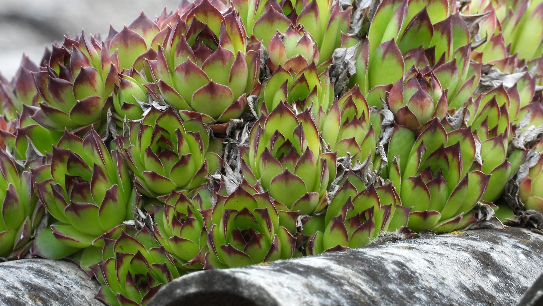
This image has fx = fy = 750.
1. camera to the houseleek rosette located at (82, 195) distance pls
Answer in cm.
About 37.1 centimetres
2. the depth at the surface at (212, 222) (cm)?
About 34.9 centimetres
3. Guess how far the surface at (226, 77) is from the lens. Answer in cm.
About 37.8 centimetres
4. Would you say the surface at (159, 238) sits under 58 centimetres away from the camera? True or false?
True
